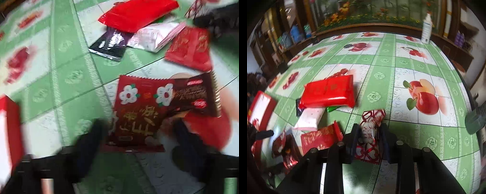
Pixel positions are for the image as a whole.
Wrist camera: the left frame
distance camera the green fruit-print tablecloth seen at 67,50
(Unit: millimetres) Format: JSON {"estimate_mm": 198}
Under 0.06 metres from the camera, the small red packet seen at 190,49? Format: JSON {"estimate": false}
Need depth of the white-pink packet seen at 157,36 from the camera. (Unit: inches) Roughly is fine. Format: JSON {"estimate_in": 6}
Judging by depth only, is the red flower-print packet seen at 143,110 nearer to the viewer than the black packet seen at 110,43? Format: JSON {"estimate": true}
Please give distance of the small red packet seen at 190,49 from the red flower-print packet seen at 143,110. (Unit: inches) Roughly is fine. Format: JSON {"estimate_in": 3}
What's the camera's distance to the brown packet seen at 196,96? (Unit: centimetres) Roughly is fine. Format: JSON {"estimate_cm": 11}
